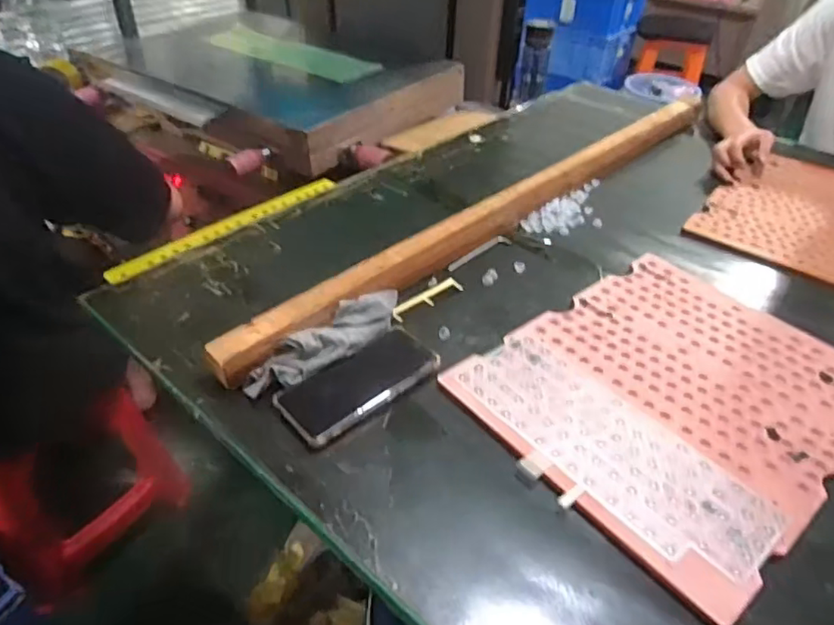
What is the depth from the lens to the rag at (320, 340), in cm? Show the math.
Edges: (243, 392), (397, 294)
Actual size parallel to the image plane: about 19.7 cm
Size in pixels = sqrt((397 - 243)^2 + (392 - 294)^2) = 183 px
Focal length: about 590 px
Distance from the camera = focal length * actual size / size in pixels = 590 * 19.7 / 183 = 63.5 cm
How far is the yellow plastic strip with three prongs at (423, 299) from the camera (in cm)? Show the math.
Edges: (392, 317), (458, 282)
Actual size parallel to the image plane: about 9.2 cm
Size in pixels = sqrt((458 - 392)^2 + (317 - 282)^2) = 75 px
Distance from the camera = focal length * actual size / size in pixels = 590 * 9.2 / 75 = 72.4 cm
